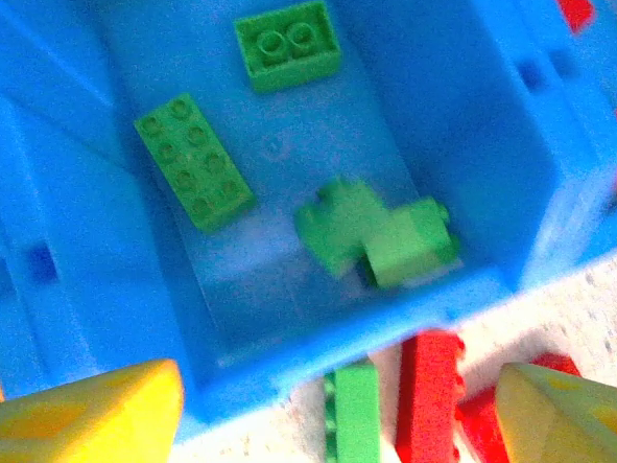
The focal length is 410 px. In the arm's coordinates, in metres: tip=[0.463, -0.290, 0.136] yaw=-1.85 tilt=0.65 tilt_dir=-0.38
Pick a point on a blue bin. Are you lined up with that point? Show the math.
Blue bin: at (465, 99)
Where the gripper would land, going straight down: (326, 351)
Error right in the image ≈ 0.047 m
Error up in the image ≈ 0.087 m
Image right, in the arm's axes = (cos(yaw), sin(yaw)) = (cos(-1.85), sin(-1.85)) = (-0.276, -0.961)
Image up, in the arm's axes = (-sin(yaw), cos(yaw)) = (0.961, -0.276)
Move = error right × image right + error up × image up = 0.047 × (-0.276, -0.961) + 0.087 × (0.961, -0.276) = (0.071, -0.069) m
Target = tip + move = (0.463, -0.290) + (0.071, -0.069) = (0.534, -0.359) m
Length of the move = √(0.071² + (-0.069)²) = 0.099 m
Lined up (within 0.02 m)? 0.099 ≥ 0.02, so no
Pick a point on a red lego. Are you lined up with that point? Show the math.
Red lego: at (430, 384)
Where the gripper would land, going straight down: (326, 351)
Error right in the image ≈ 0.047 m
Error up in the image ≈ -0.017 m
Image right, in the arm's axes = (cos(yaw), sin(yaw)) = (cos(-1.85), sin(-1.85)) = (-0.276, -0.961)
Image up, in the arm's axes = (-sin(yaw), cos(yaw)) = (0.961, -0.276)
Move = error right × image right + error up × image up = 0.047 × (-0.276, -0.961) + (-0.017) × (0.961, -0.276) = (-0.029, -0.040) m
Target = tip + move = (0.463, -0.290) + (-0.029, -0.040) = (0.434, -0.330) m
Length of the move = √((-0.029)² + (-0.040)²) = 0.049 m
Lined up (within 0.02 m)? 0.049 ≥ 0.02, so no
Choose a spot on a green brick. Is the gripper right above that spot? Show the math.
Green brick: at (187, 151)
Where the gripper would land, going straight down: (326, 351)
Error right in the image ≈ -0.067 m
Error up in the image ≈ 0.091 m
Image right, in the arm's axes = (cos(yaw), sin(yaw)) = (cos(-1.85), sin(-1.85)) = (-0.276, -0.961)
Image up, in the arm's axes = (-sin(yaw), cos(yaw)) = (0.961, -0.276)
Move = error right × image right + error up × image up = -0.067 × (-0.276, -0.961) + 0.091 × (0.961, -0.276) = (0.106, 0.039) m
Target = tip + move = (0.463, -0.290) + (0.106, 0.039) = (0.569, -0.251) m
Length of the move = √(0.106² + 0.039²) = 0.113 m
Lined up (within 0.02 m)? 0.113 ≥ 0.02, so no
